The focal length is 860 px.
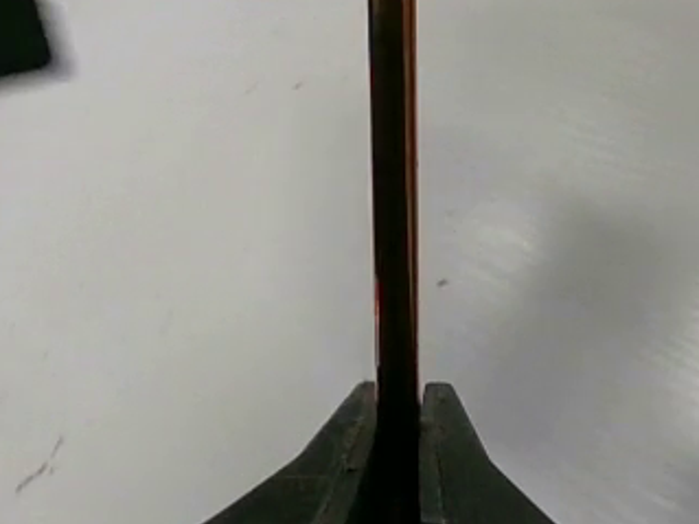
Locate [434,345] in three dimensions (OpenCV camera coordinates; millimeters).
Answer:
(30, 29, 297)

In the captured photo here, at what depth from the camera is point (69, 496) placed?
0.398 metres

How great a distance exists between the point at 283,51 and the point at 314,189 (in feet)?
0.217

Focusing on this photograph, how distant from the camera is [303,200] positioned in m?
0.346

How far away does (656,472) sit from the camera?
24.3cm

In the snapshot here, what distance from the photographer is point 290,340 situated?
337mm

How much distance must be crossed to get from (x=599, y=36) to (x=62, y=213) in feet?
0.913

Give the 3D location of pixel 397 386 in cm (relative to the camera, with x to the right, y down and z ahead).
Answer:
(0.7, 1.8, 12.2)

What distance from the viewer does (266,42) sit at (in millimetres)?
376

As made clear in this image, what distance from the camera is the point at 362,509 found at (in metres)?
0.097

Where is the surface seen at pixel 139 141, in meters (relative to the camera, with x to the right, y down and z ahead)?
(-0.097, -0.056, 0.415)

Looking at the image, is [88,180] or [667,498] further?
[88,180]

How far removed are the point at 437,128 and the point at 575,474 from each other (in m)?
0.132

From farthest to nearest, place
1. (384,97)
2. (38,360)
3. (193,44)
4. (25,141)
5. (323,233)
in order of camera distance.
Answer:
(25,141) → (38,360) → (193,44) → (323,233) → (384,97)

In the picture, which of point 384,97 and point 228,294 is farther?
point 228,294

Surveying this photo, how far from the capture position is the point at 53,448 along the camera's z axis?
1.348ft

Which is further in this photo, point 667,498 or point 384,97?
point 667,498

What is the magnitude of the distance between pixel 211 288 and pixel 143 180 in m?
0.072

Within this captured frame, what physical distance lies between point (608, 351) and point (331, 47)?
0.560 ft

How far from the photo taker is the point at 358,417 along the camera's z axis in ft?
0.403

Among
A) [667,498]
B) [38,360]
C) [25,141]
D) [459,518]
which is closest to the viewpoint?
[459,518]

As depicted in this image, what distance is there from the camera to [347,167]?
0.336 metres

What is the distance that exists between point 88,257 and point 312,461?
338 mm
